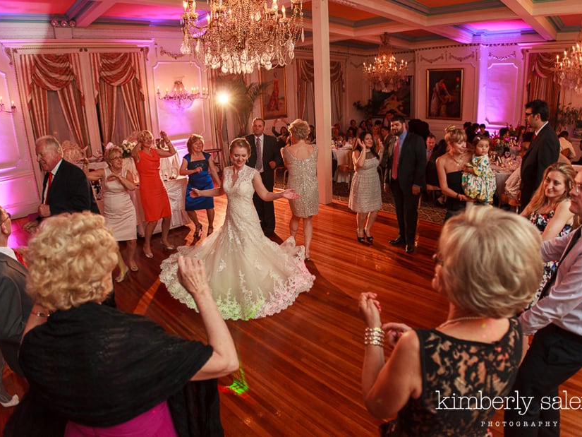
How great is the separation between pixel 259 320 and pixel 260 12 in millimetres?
2911

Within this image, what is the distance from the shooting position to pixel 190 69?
390 inches

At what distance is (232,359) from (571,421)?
2.41 meters

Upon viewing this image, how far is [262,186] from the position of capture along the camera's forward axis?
4.31m

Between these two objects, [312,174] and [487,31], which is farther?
[487,31]

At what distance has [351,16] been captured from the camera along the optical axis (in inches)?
375

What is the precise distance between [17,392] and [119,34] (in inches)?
298

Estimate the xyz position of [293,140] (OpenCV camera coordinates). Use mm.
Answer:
(24, -919, 5118)

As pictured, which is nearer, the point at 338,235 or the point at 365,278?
the point at 365,278

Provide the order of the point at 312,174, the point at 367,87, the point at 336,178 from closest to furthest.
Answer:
1. the point at 312,174
2. the point at 336,178
3. the point at 367,87

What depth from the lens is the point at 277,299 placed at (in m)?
4.09

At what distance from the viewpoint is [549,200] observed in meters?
3.10

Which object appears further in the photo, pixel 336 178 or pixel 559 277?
pixel 336 178

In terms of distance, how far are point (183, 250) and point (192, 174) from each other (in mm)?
1324

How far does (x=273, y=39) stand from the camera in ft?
14.2

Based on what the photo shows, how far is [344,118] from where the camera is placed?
14.8 meters

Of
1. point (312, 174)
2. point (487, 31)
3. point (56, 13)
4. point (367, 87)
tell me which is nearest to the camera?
point (312, 174)

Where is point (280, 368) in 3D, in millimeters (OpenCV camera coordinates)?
(-79, 1115, 3204)

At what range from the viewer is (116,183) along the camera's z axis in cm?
487

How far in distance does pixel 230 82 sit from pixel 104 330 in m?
10.0

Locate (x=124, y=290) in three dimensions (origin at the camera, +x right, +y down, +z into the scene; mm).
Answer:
(-1773, 766, 4573)

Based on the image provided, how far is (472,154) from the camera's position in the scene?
472 centimetres

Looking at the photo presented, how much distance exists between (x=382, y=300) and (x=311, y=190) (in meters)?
1.64
